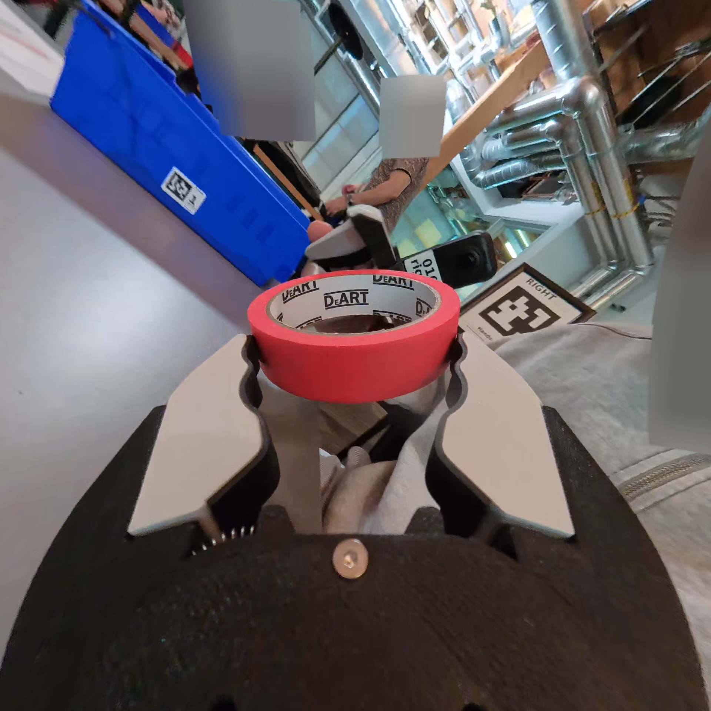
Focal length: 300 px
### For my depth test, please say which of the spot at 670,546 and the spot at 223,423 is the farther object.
the spot at 670,546

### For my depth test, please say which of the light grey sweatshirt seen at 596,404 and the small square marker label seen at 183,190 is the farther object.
the small square marker label

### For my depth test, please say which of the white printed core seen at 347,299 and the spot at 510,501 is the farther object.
the white printed core seen at 347,299

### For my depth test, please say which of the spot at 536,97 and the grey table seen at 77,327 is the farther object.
the spot at 536,97

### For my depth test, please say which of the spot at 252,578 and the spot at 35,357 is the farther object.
the spot at 35,357

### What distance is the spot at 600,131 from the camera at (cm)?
~196.2 centimeters

